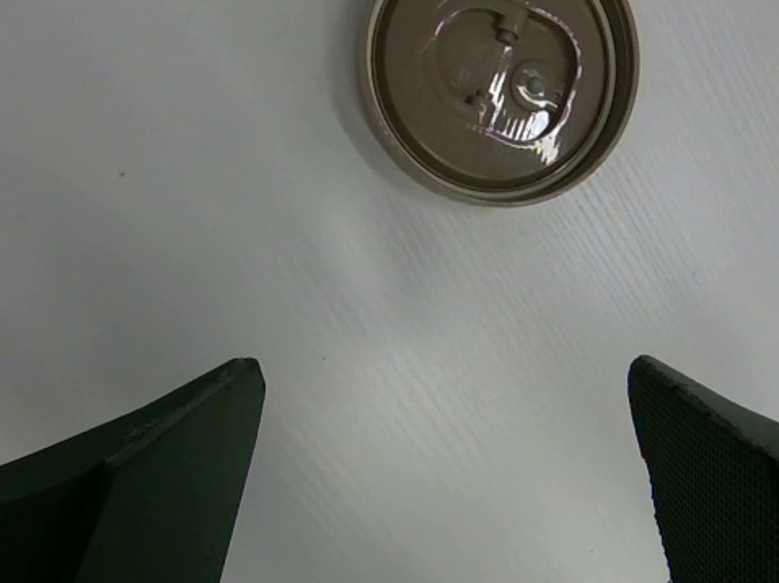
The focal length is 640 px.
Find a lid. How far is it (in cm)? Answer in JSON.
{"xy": [501, 59], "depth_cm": 26.2}
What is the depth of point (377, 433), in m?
0.273
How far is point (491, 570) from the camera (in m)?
0.293
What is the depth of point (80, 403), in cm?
24.3
